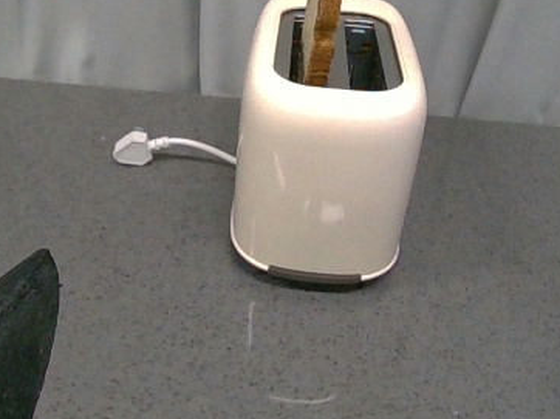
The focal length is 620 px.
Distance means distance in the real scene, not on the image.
Length of the straight line joining pixel (338, 248) and pixel (256, 57)? 5.9 in
So is pixel (214, 71) further from the camera than 50 in, would you say? Yes or no? no
Using depth, how far is pixel (464, 235) from pixel (214, 71)? 13.4 in
From the camera's point of view, is pixel (68, 194) or pixel (167, 416) farther away? pixel (68, 194)
